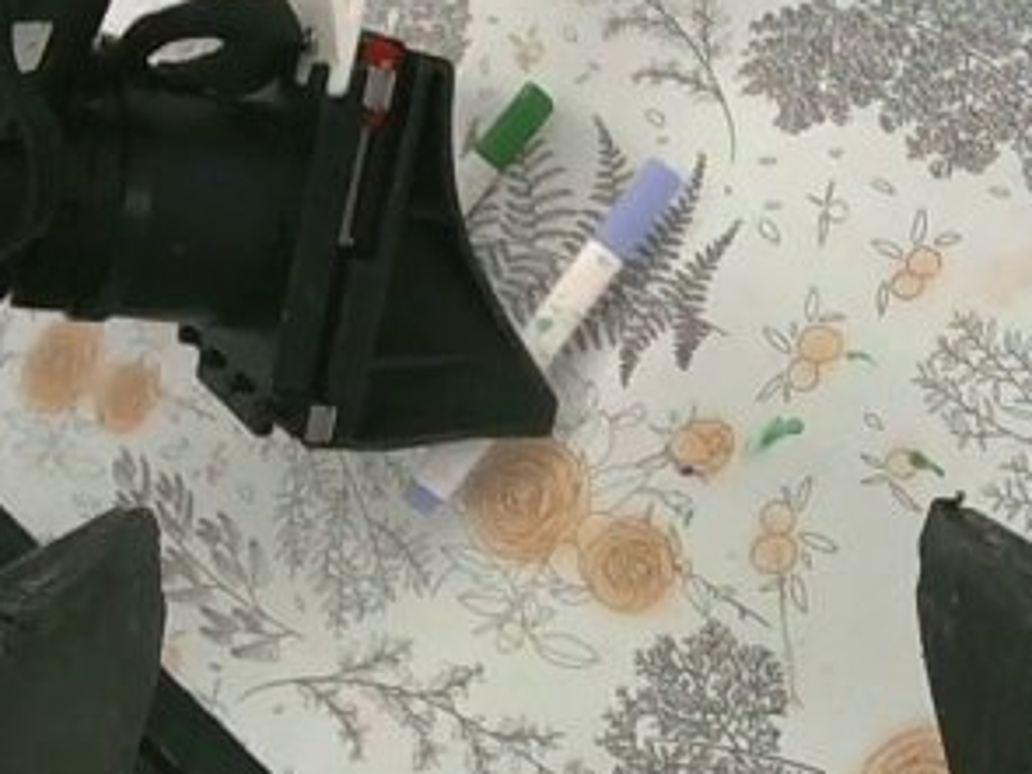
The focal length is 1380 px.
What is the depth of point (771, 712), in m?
0.36
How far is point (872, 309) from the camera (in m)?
0.39
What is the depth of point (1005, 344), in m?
0.37
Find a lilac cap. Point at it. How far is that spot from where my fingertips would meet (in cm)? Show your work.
Where the fingertips would meet: pixel (541, 543), depth: about 14.9 cm
Lilac cap: pixel (659, 183), depth: about 42.1 cm
Forward = object depth - fingertip depth = 42.1 - 14.9 = 27.2 cm
Right of the fingertips: about 3.4 cm
Down from the fingertips: about -7.5 cm
Straight-line distance = sqrt(forward^2 + right^2 + down^2) = sqrt(27.2^2 + 3.4^2 + (-7.5)^2) = 28.4 cm
